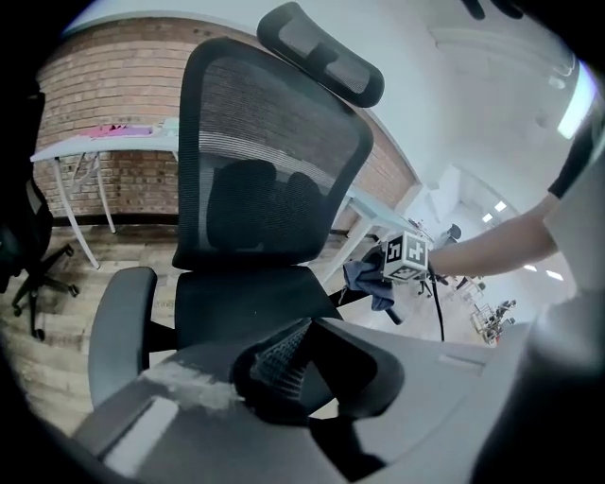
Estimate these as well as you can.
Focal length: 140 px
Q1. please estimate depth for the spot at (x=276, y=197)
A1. 33.0 centimetres from the camera.

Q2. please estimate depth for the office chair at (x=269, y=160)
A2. 27.5 centimetres from the camera.

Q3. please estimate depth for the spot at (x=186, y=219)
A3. 24.1 centimetres from the camera.

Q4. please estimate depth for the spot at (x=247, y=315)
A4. 34.5 centimetres from the camera.

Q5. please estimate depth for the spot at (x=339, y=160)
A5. 36.6 centimetres from the camera.

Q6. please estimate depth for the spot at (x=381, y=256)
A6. 34.4 centimetres from the camera.

